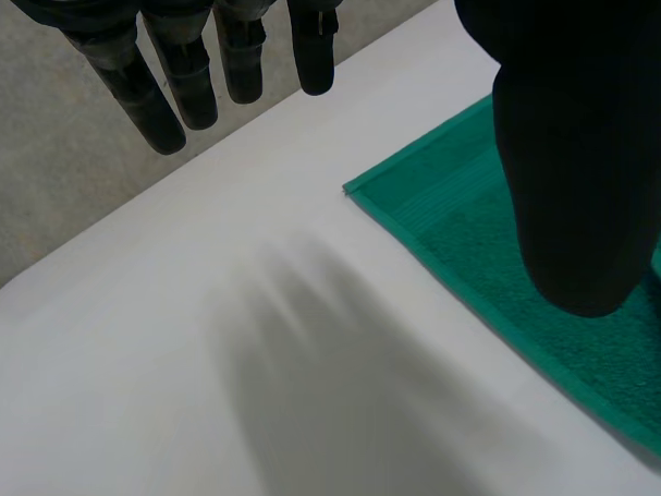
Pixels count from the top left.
[INFO] the spot at pixel (184, 315) / the towel at (456, 195) distance: 20.8cm
[INFO] 3D distance between the spot at pixel (101, 123) and the spot at pixel (125, 398): 40.8cm
[INFO] the towel at (456, 195) depth estimate: 28.2cm
[INFO] camera range gap the spot at pixel (101, 123) over the spot at pixel (493, 222): 28.6cm
[INFO] estimated depth of the spot at pixel (170, 376): 26.3cm
[INFO] the spot at pixel (110, 315) depth from viewpoint: 35.3cm
